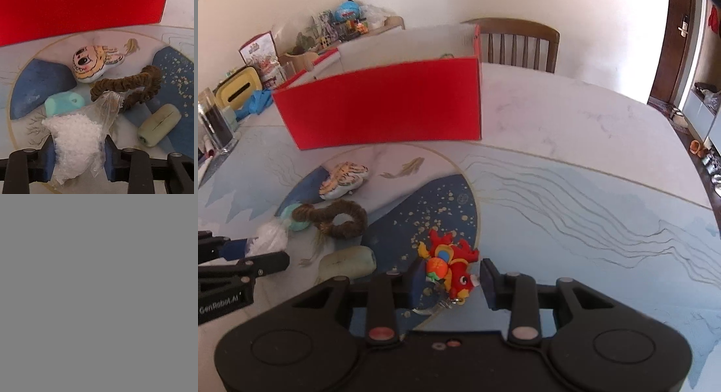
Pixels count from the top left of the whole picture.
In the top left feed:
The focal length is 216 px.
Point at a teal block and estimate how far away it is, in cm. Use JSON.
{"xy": [65, 103], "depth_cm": 19.7}
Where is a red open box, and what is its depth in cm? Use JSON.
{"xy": [67, 0], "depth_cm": 25.9}
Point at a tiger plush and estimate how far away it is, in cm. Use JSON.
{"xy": [95, 63], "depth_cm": 22.5}
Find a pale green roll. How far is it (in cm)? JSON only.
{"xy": [159, 124], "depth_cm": 18.9}
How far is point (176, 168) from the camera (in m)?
0.077
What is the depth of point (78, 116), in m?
0.150
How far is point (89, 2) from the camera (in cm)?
26.9
